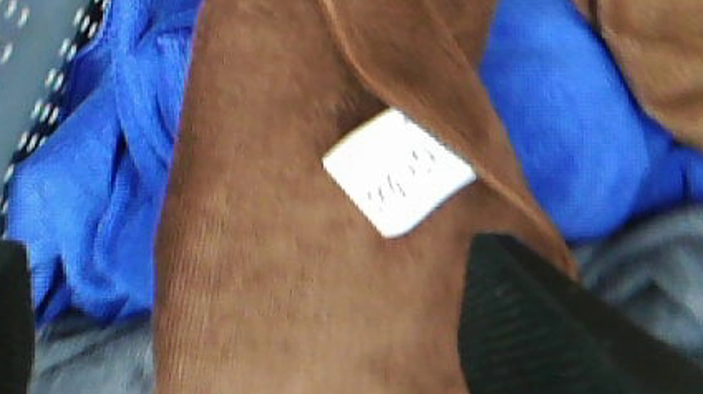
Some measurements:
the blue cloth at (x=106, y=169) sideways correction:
0.039 meters to the left
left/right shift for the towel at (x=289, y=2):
0.014 meters to the right
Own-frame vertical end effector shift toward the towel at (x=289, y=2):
Up
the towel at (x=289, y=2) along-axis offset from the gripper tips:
0.112 meters
